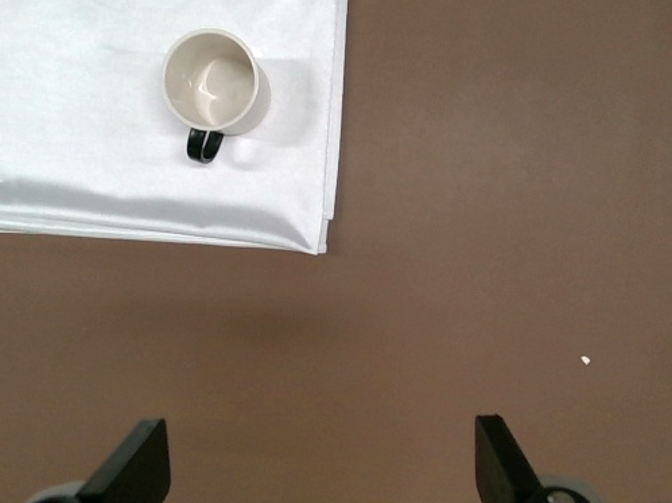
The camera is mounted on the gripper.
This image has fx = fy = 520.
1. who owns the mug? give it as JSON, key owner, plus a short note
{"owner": null, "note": "can't tell from a photo"}
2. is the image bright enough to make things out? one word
Yes
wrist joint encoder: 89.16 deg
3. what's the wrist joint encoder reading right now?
89.16 deg
4. How far is the mug located at x=209, y=81 from me, looking through this camera?
Approximately 0.573 m.
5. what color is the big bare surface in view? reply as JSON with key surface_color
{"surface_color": "brown"}
